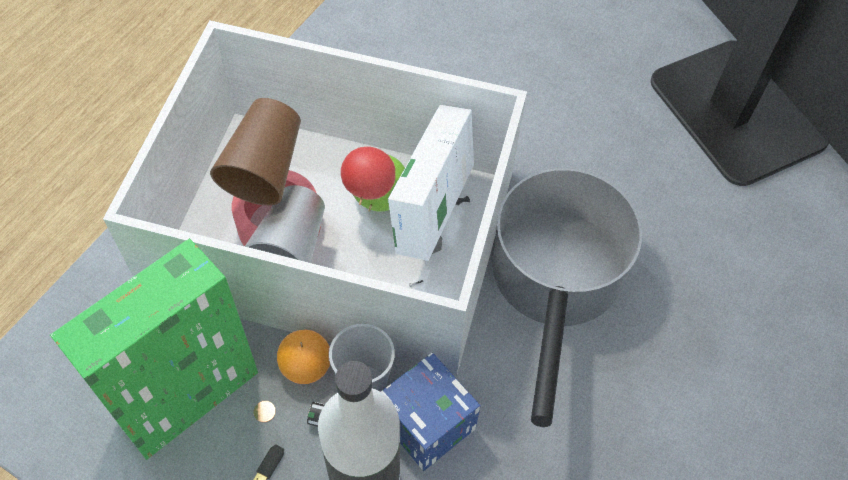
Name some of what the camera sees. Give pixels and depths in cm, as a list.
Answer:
- box (432, 410): 98.4 cm

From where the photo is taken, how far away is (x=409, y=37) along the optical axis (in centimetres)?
135.7

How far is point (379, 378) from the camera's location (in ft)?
3.235

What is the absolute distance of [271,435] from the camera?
41.12 inches

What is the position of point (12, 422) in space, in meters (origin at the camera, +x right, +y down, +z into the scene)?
(-0.466, 0.207, 1.046)

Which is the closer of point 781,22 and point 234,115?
point 781,22

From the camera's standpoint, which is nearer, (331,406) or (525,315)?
(331,406)

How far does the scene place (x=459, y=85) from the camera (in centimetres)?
109.8

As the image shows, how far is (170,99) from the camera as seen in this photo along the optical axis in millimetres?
1072

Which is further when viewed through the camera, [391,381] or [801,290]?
[801,290]

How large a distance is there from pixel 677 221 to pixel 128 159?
5.068 feet

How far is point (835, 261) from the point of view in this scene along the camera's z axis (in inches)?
46.36

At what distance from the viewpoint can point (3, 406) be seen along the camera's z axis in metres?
1.055

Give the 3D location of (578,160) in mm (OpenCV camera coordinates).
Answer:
(209, -108, 1250)

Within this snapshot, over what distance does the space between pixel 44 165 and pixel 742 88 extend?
68.24 inches

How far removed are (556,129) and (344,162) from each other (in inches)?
13.34

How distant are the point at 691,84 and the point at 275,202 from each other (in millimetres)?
626

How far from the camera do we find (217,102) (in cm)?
120.1
